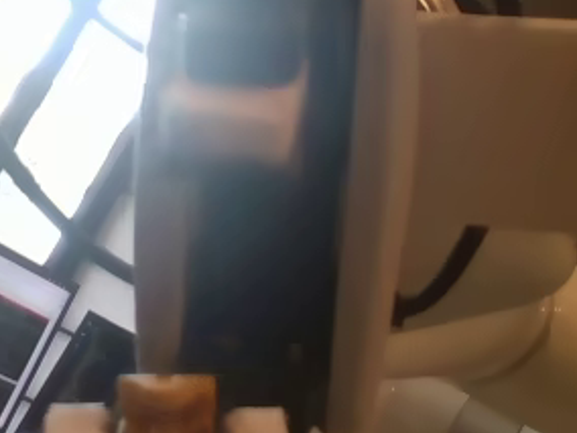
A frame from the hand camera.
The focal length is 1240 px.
Question: What depth would a depth sensor at the camera report for point (59,354)?
Answer: 7.8 feet

Question: Camera distance of point (25,35)?
Answer: 10.9 feet

Question: Of point (246,415) and point (118,62), which has the smaller depth?
Answer: point (246,415)

Question: Give the depth of point (88,86) relative to the camera.
Answer: 11.4 feet

Question: From this vantage point, how far off is point (82,297)?
Answer: 7.9 feet

Question: need distance point (59,354) to point (246,415)
Answer: 7.6 feet

